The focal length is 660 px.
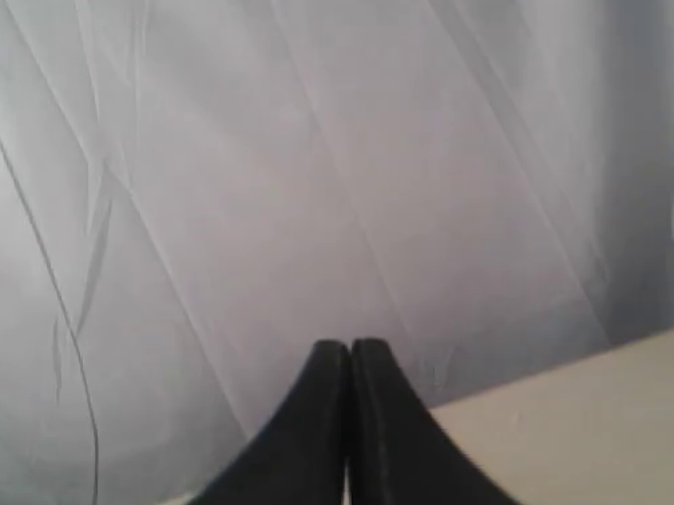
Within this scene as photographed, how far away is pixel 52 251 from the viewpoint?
81.8cm

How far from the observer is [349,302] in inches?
31.73

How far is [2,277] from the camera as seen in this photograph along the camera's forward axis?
2.732 feet

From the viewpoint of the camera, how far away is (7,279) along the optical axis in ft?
2.73

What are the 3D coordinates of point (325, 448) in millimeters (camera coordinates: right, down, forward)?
(-1, 24, 83)

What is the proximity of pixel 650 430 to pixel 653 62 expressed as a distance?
15.90 inches

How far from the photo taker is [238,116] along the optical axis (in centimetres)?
75.2

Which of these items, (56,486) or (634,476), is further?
(56,486)

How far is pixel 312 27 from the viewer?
2.353 feet

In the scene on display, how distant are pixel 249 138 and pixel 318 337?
0.26m

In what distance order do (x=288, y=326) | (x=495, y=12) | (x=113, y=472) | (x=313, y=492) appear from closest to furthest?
(x=313, y=492), (x=495, y=12), (x=288, y=326), (x=113, y=472)

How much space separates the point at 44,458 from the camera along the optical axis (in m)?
0.91

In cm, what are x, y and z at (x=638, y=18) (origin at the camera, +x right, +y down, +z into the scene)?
(32.5, -25.3, 69.4)

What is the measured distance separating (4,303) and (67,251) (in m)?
0.11

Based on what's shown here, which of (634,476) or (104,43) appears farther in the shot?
(104,43)

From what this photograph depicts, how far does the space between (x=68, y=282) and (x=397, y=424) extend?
814 millimetres

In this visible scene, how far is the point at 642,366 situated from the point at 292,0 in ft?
1.70

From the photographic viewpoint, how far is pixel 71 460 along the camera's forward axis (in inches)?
35.48

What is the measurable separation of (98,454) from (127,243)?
0.29m

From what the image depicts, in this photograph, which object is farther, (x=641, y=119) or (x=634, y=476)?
(x=641, y=119)

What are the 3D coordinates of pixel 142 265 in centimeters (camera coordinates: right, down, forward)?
(-23.7, 1.5, 81.4)

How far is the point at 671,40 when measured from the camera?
2.295 feet

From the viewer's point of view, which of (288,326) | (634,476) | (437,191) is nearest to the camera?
(634,476)
